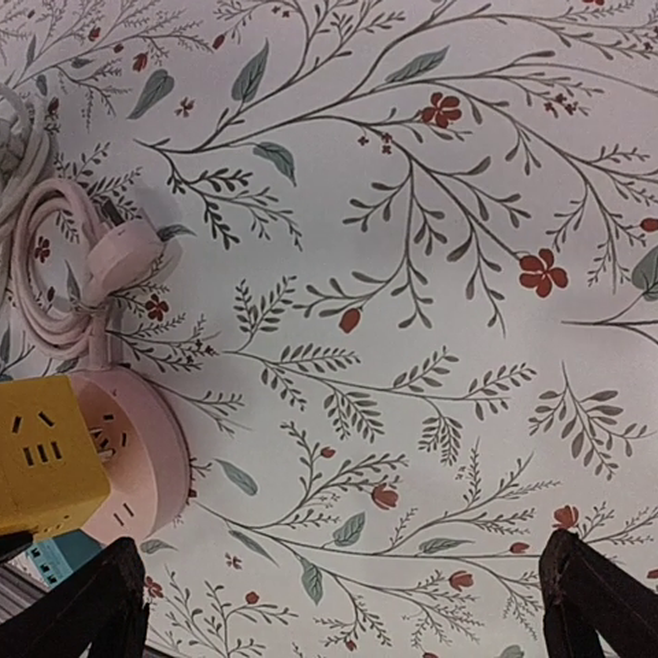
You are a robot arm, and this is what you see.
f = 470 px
Advance the TCP 10cm along its approach direction: would it remain short of the yellow cube at (x=25, y=466)? Write 1 for yes and 0 for no.

0

Left/right offset of the yellow cube at (x=25, y=466) with respect to the end effector? Measure in centimetres.

12.0cm left.

